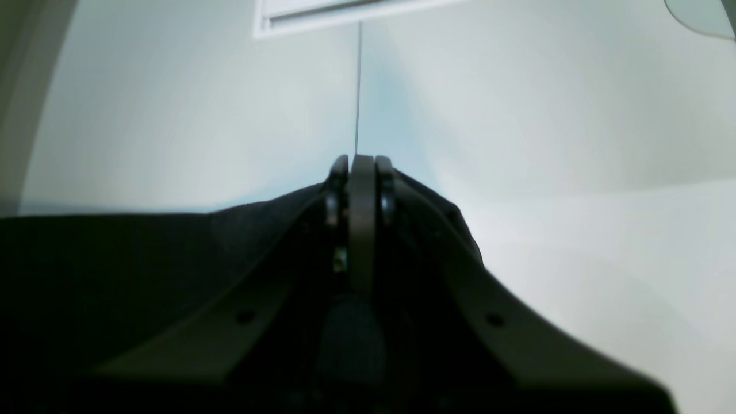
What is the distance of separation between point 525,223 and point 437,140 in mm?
94

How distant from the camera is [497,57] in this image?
26.7 cm

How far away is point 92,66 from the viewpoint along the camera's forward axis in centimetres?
40.7

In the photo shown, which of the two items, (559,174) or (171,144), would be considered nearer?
(559,174)

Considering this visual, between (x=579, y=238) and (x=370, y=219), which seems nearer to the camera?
(x=370, y=219)

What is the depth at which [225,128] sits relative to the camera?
32.3 cm

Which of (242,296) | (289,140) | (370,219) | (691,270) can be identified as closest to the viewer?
(242,296)

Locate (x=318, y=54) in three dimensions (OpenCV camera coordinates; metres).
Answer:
(-0.051, -0.154, 0.317)

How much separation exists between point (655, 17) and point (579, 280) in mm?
217

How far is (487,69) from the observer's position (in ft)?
0.875

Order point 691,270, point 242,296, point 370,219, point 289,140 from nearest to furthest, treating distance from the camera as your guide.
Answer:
point 242,296
point 370,219
point 691,270
point 289,140

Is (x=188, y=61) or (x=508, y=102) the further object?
(x=188, y=61)

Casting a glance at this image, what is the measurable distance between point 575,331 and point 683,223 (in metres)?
0.101

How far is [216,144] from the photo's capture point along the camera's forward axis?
0.320m

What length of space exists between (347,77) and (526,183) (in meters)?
0.186

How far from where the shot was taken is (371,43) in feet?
0.997

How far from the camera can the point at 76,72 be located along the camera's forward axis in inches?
16.26

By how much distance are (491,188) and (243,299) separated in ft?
0.709

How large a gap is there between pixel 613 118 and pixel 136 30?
1.760 ft

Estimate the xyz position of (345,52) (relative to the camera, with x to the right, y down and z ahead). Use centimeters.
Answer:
(-2.3, -15.3, 30.9)

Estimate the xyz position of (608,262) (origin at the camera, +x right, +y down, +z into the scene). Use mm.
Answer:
(160, 37, 209)

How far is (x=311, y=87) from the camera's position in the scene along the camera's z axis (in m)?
0.308

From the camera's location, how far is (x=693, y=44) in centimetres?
23.0
